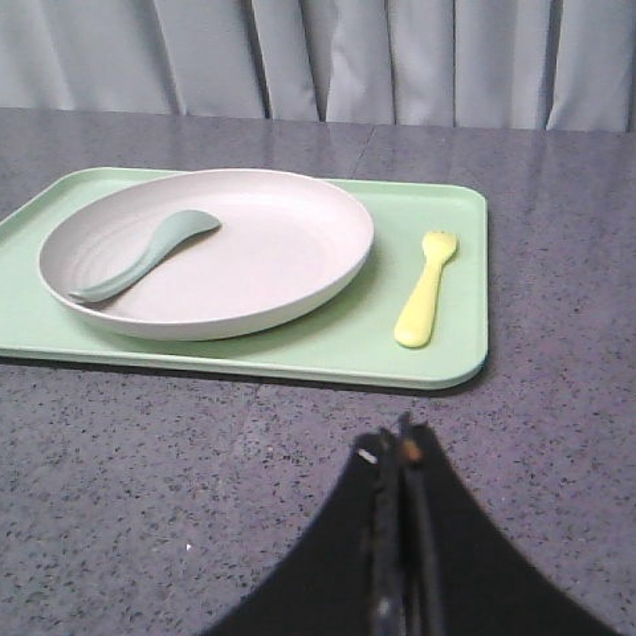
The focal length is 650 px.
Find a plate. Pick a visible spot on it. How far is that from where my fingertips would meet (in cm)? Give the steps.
Where the fingertips would meet: at (400, 481), depth ≈ 11.7 cm
Plate: at (292, 241), depth ≈ 50.0 cm
Ahead = object depth - fingertip depth = 50.0 - 11.7 = 38.3 cm
Right of the fingertips ≈ -7.4 cm
Down from the fingertips ≈ -7.9 cm
Straight-line distance = √(ahead² + right² + down²) = √(38.3² + (-7.4)² + (-7.9)²) = 39.8 cm
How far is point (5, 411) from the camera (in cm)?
35.9
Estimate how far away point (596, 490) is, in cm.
31.1
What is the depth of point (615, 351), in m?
0.399
